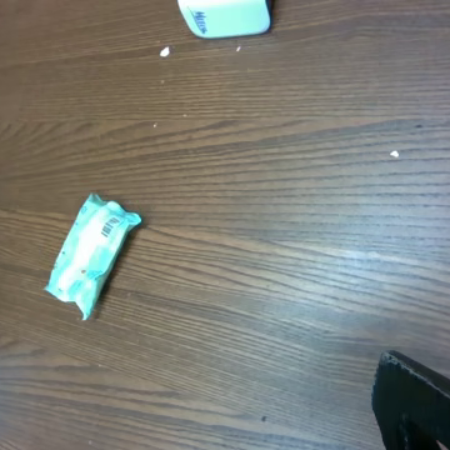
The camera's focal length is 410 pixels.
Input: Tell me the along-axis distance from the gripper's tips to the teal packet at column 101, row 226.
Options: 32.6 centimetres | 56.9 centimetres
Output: 32.6 centimetres
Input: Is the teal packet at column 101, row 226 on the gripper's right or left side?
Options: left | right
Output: left
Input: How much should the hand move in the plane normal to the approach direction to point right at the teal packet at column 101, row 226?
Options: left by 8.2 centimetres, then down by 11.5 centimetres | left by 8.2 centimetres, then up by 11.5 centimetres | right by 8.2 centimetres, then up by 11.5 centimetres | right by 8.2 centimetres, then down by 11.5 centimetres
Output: left by 8.2 centimetres, then down by 11.5 centimetres
